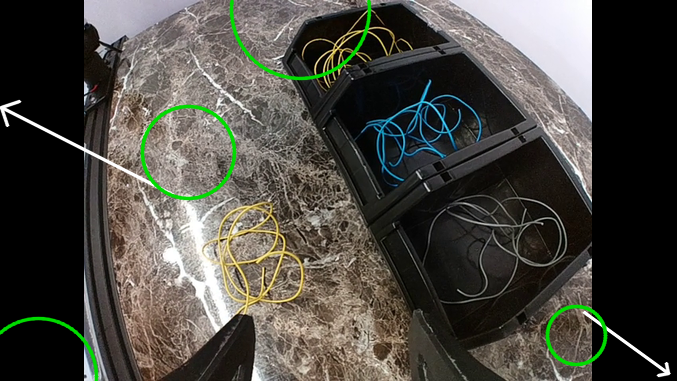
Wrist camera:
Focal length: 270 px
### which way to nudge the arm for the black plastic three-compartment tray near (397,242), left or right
Right

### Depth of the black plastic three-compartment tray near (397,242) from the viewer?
About 19.9 cm

